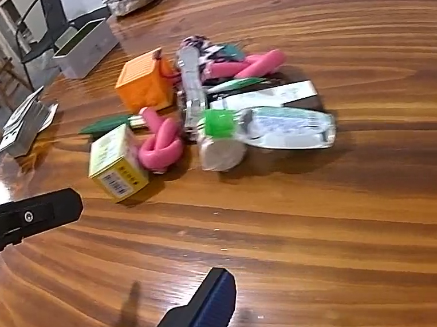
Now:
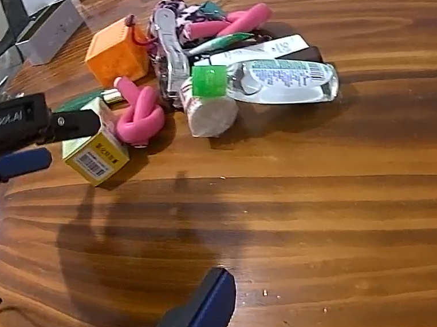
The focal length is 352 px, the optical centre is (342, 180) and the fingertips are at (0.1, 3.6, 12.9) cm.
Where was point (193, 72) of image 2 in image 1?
[207, 114]
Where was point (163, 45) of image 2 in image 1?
[185, 82]
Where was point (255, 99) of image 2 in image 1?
[259, 143]
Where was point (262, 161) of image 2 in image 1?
[261, 197]
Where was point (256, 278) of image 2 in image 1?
[246, 299]
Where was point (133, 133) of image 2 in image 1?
[153, 160]
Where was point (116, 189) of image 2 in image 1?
[134, 207]
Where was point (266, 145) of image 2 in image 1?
[266, 183]
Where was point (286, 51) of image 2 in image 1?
[293, 97]
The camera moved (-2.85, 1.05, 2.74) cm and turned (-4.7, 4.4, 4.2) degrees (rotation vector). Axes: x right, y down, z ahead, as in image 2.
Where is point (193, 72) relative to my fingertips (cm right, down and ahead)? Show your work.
In image 1: (207, 114)
Lens distortion: too large to triangulate
Depth by eye ≈ 21.7 cm
Right of the camera ≈ -10.1 cm
Down from the camera ≈ -7.4 cm
From the fingertips = (right, down, depth) - fingertips = (-10.1, -7.4, 21.7) - (0.1, 3.6, 12.9) = (-10.2, -11.0, 8.8) cm
Between the fingers? no
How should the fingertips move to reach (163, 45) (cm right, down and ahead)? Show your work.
In image 1: (185, 82)
Lens distortion: too large to triangulate
Depth by eye ≈ 27.1 cm
Right of the camera ≈ -16.1 cm
Down from the camera ≈ -12.2 cm
From the fingertips = (right, down, depth) - fingertips = (-16.1, -12.2, 27.1) - (0.1, 3.6, 12.9) = (-16.2, -15.8, 14.2) cm
Between the fingers? no
